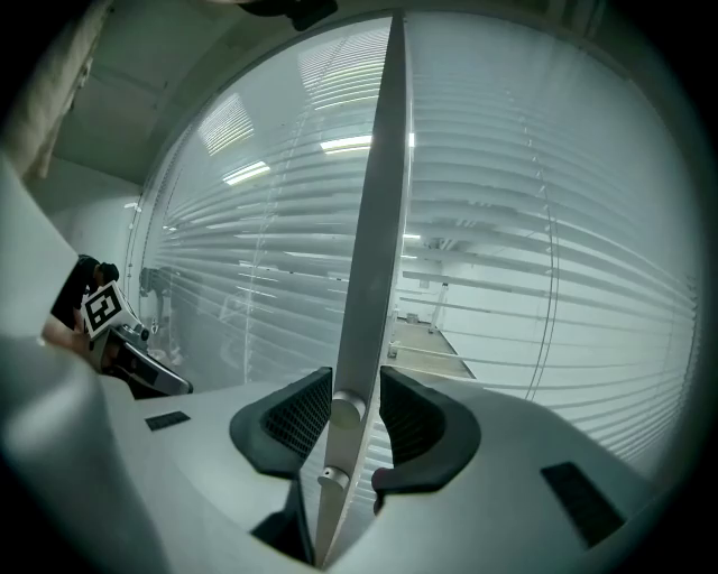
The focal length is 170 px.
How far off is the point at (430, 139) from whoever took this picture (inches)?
5.0 inches

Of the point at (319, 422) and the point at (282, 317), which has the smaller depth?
The point at (319, 422)

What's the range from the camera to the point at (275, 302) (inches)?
7.8 inches

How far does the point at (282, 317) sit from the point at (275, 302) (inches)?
0.9 inches

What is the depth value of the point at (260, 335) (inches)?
8.0 inches

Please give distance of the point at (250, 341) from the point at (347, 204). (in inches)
8.6 inches

